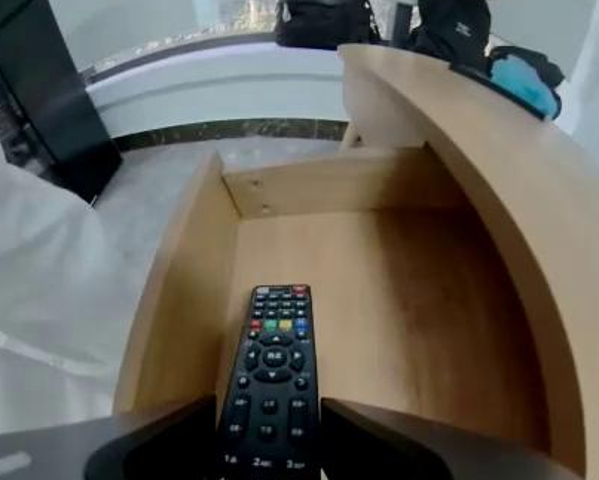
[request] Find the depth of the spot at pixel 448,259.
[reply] 0.201 m.
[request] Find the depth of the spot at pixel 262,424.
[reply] 0.078 m.
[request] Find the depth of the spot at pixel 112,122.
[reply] 0.907 m.
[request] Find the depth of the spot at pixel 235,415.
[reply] 0.079 m.
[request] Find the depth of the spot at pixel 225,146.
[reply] 1.011 m.
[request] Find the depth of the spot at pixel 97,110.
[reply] 0.838 m.
